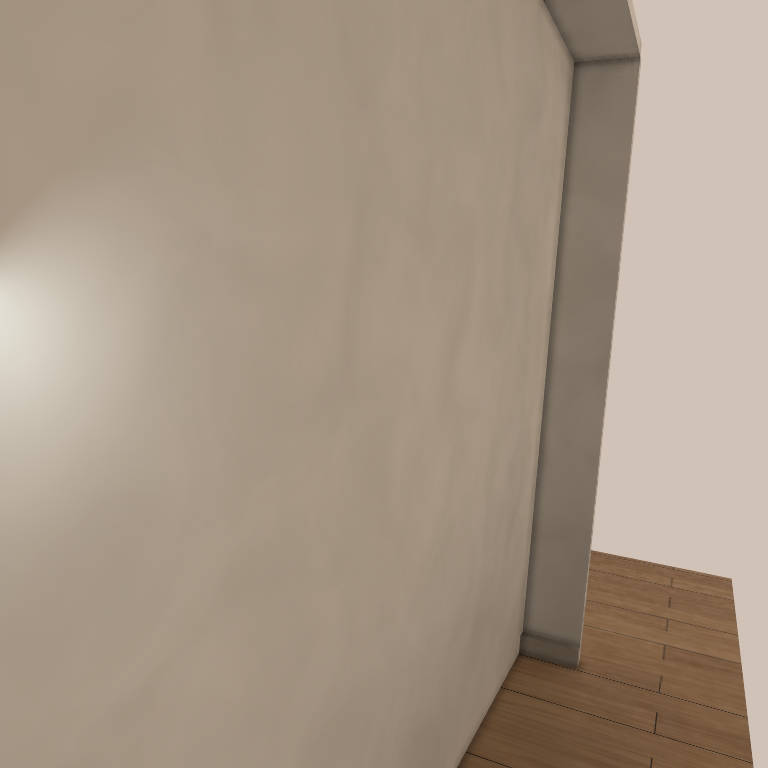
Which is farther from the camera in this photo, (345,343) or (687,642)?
(687,642)

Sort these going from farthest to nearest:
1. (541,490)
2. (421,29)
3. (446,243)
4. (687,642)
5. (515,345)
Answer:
(687,642) → (541,490) → (515,345) → (446,243) → (421,29)

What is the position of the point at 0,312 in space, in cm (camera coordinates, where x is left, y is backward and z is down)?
(37.2, -65.2, -6.9)

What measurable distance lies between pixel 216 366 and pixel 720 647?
11.120ft

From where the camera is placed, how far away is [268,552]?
1.131m

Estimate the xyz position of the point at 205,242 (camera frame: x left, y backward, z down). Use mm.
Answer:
(240, -907, -191)

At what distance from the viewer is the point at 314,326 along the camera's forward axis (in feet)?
3.893

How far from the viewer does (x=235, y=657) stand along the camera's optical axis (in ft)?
3.530

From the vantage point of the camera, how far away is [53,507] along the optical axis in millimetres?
732

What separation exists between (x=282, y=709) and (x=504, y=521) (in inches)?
61.92

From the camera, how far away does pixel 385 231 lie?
1.404 m

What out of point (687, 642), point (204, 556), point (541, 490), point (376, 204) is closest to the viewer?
point (204, 556)

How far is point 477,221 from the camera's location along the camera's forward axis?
6.387 ft

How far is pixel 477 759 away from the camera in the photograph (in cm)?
245.1

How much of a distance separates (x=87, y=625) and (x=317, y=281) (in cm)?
64.7

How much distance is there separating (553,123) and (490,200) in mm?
878

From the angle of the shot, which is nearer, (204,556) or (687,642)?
(204,556)

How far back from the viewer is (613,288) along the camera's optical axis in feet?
9.597

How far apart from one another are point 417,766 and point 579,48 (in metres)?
2.707

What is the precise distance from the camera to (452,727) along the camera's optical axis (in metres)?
2.291

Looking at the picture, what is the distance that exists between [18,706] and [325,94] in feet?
3.206

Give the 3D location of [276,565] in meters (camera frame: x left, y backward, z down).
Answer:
(0.185, -1.158, 0.312)

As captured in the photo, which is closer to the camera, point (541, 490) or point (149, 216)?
point (149, 216)
